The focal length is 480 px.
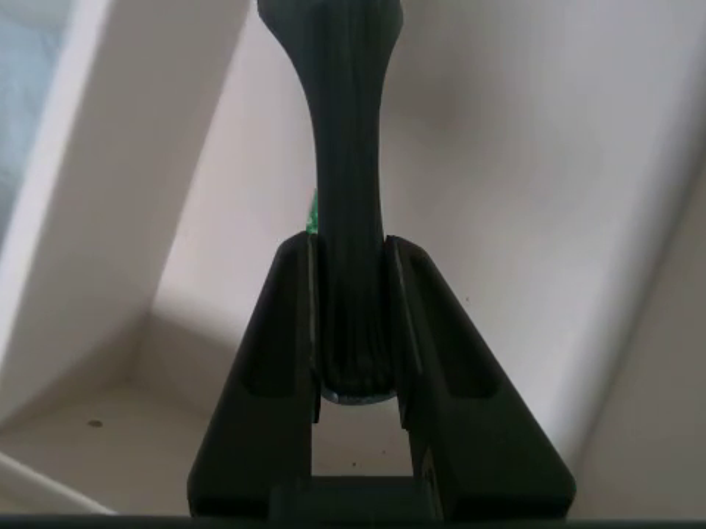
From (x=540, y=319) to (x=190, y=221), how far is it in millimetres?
256

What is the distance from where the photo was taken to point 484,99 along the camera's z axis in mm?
315

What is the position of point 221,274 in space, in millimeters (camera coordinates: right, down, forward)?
(-100, 7, 355)

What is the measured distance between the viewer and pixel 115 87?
234mm

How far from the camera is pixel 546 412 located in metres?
0.31

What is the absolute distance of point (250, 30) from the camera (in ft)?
1.08

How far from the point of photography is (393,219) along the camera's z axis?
0.33 m

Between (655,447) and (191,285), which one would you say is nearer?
(655,447)

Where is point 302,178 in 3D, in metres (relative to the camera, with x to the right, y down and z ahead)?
(-0.037, -0.061, 0.336)

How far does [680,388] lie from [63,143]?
315mm

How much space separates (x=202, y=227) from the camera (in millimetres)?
355

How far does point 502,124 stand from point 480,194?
0.05 m

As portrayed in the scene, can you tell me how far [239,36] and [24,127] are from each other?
635mm

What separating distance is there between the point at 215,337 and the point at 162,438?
0.270ft

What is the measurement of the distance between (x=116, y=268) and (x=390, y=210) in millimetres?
185

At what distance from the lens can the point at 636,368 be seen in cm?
28.2

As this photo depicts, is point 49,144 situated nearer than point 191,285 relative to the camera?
Yes

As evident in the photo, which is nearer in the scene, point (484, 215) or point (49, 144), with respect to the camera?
point (49, 144)

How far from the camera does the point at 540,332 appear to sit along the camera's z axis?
31.8cm

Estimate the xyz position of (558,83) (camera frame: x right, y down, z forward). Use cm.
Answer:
(12.8, -11.4, 30.9)

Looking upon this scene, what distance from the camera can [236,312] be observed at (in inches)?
13.98
